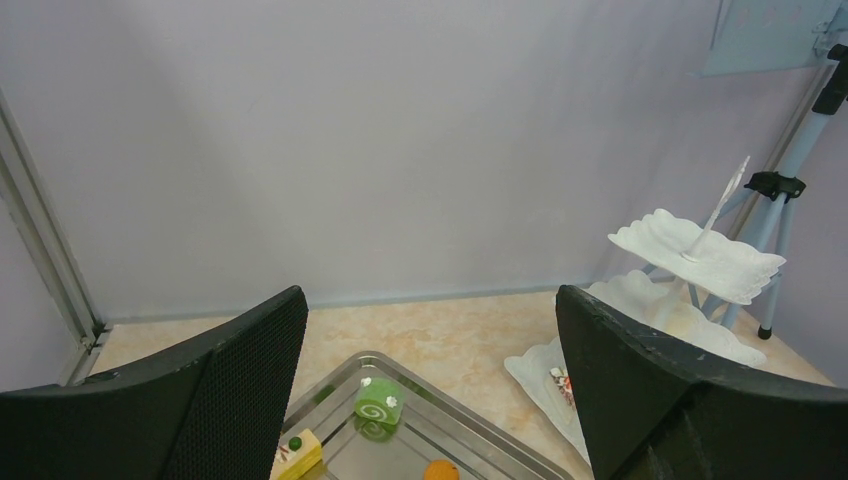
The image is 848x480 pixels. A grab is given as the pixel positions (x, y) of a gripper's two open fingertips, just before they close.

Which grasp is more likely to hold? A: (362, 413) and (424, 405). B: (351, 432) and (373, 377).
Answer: B

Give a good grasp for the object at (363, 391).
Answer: [[350, 399], [407, 417]]

